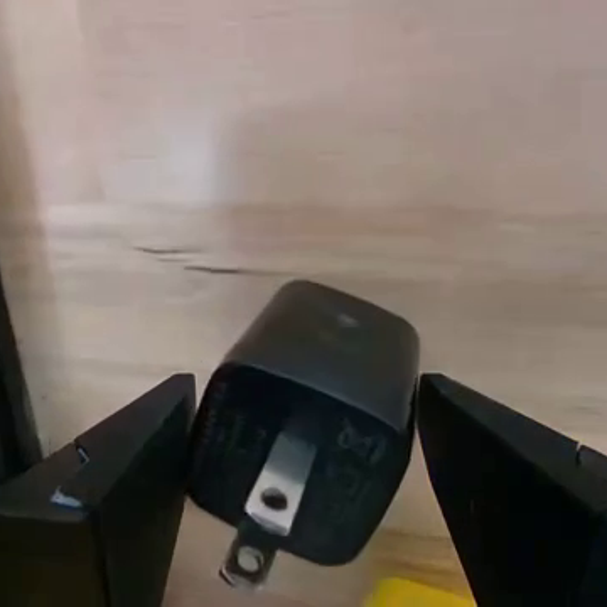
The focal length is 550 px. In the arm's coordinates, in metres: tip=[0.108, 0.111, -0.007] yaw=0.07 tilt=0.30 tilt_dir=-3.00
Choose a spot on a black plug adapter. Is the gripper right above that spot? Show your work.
Black plug adapter: pixel (304, 424)
Going straight down, the gripper lands at: (318, 403)
Error right in the image ≈ 0.003 m
Error up in the image ≈ 0.010 m (as if seen from straight overhead; perspective puts the point's pixel below the landing spot)
Image right, in the arm's axes = (cos(yaw), sin(yaw)) = (cos(0.07), sin(0.07)) = (0.998, 0.070)
Image up, in the arm's axes = (-sin(yaw), cos(yaw)) = (-0.070, 0.998)
Move = error right * image right + error up * image up = 0.003 * (0.998, 0.070) + 0.010 * (-0.070, 0.998) = (0.002, 0.010) m
New position = tip + move = (0.108, 0.111) + (0.002, 0.010) = (0.110, 0.121) m
Distance to move = sqrt(0.002^2 + 0.010^2) = 0.010 m
Lined up (within 0.02 m)? 0.010 < 0.02, so yes
